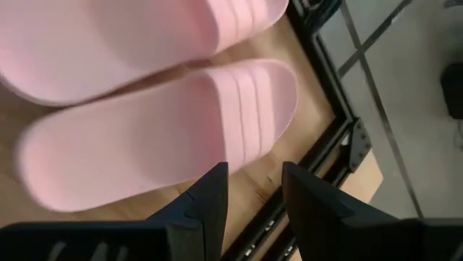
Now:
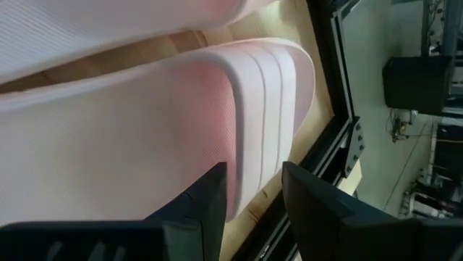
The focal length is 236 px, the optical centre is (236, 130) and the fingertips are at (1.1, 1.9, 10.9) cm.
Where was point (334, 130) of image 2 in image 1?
[333, 130]
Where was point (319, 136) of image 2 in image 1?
[321, 136]
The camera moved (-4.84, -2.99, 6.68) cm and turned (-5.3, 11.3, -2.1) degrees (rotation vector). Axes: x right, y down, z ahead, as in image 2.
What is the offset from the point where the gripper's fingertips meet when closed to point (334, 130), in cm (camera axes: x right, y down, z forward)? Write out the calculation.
In image 1: (333, 130)
Lens distortion: small
Without the rotation = (333, 130) rotated by (5.3, -11.3, 2.1) degrees = (283, 111)
Parallax in x = 283 - 334 = -51 px
Pixels from centre = 283 - 236 = 47 px
Depth = (focal length * move right - pixels from centre * move ahead) / parallax = (236 * (-4.84) - 47 * 6.68) / (-51) = (-1142.24 - 313.96) / (-51) = -1456.2 / (-51) = 28.6 cm
Right of the camera = (x - centre x) * depth / focal length = (334 - 236) * 28.6 / 236 = 11.9 cm
Down from the camera = (y - centre y) * depth / focal length = (130 - 130) * 28.6 / 236 = 0.0 cm
From the fingertips = (right, down, depth) - fingertips = (11.9, 0.0, 28.6) - (1.1, 1.9, 10.9) = (10.8, -1.9, 17.7) cm
Is that point where the fingertips would close? no
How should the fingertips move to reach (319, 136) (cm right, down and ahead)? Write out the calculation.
In image 1: (321, 136)
Lens distortion: small
Without the rotation = (321, 136) rotated by (5.3, -11.3, 2.1) degrees = (271, 116)
Parallax in x = 271 - 319 = -48 px
Pixels from centre = 271 - 236 = 35 px
Depth = (focal length * move right - pixels from centre * move ahead) / parallax = (236 * (-4.84) - 35 * 6.68) / (-48) = (-1142.24 - 233.8) / (-48) = -1376.04 / (-48) = 28.7 cm
Right of the camera = (x - centre x) * depth / focal length = (319 - 236) * 28.7 / 236 = 10.1 cm
Down from the camera = (y - centre y) * depth / focal length = (136 - 130) * 28.7 / 236 = 0.7 cm
From the fingertips = (right, down, depth) - fingertips = (10.1, 0.7, 28.7) - (1.1, 1.9, 10.9) = (9.0, -1.2, 17.8) cm
Is that point where the fingertips would close? no
